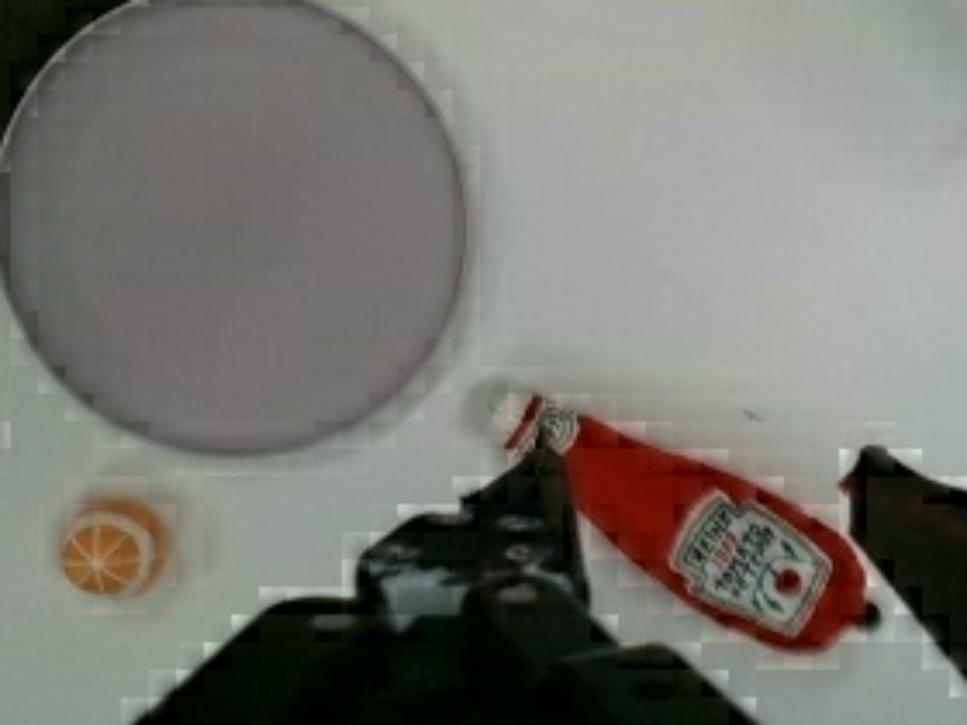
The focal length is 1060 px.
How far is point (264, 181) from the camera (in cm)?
57.1
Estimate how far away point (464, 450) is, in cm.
57.2
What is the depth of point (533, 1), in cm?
57.8
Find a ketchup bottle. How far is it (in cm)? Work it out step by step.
Position in the image: (723, 543)
Edges: (498, 434), (863, 616)
Size in pixels = sqrt((863 - 498)**2 + (616 - 434)**2) = 408 px
Real size ~ 20.8 cm
Distance from the camera = focal length * real size / size in pixels = 1060 * 20.8 / 408 = 54.0 cm
